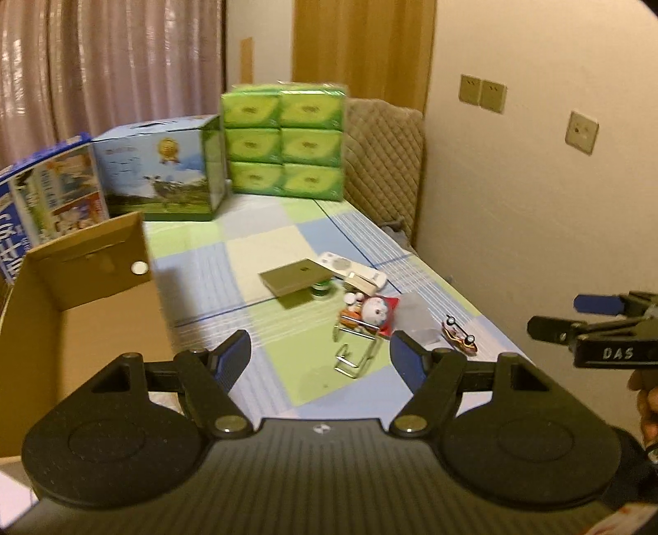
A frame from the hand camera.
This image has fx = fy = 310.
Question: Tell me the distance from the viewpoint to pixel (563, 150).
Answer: It's 568 mm away.

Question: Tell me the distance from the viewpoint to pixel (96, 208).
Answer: It's 475 mm away.

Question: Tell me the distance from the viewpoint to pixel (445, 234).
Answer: It's 1039 mm away.

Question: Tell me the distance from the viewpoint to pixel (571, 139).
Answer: It's 537 mm away.

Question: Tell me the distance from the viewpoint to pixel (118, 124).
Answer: It's 1132 mm away.

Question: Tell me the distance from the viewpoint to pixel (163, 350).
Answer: It's 351 mm away.

